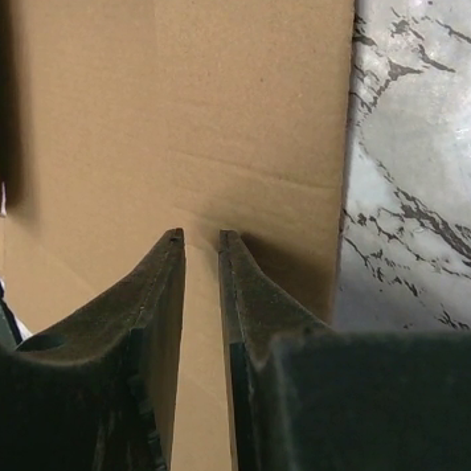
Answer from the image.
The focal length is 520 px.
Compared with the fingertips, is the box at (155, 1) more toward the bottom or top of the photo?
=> Top
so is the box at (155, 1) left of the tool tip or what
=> Yes
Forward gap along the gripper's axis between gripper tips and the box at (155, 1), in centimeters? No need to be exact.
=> 7 cm
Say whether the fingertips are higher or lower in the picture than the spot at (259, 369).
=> Higher
